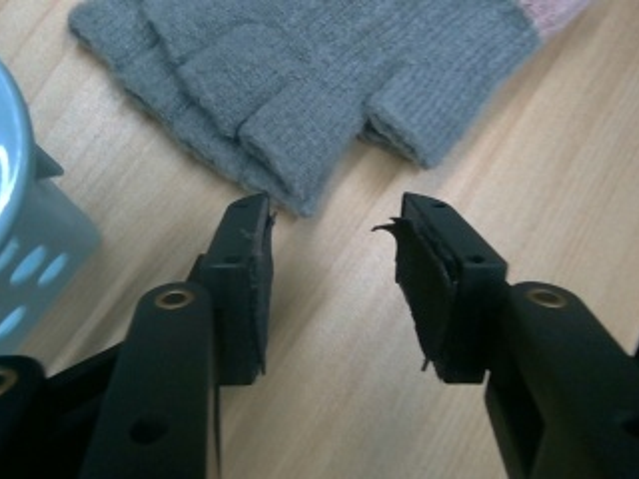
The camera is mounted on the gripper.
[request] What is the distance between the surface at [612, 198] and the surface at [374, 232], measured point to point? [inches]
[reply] approximately 3.9 inches
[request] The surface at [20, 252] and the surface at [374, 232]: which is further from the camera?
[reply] the surface at [374, 232]
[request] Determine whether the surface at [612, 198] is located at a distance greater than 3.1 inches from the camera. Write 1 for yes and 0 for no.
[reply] 1
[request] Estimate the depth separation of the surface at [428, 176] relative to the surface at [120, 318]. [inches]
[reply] approximately 1.2 inches
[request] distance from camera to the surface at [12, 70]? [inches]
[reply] approximately 4.9 inches
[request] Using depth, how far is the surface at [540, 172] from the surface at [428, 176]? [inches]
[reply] approximately 1.8 inches
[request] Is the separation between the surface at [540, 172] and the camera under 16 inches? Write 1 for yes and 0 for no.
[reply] 1
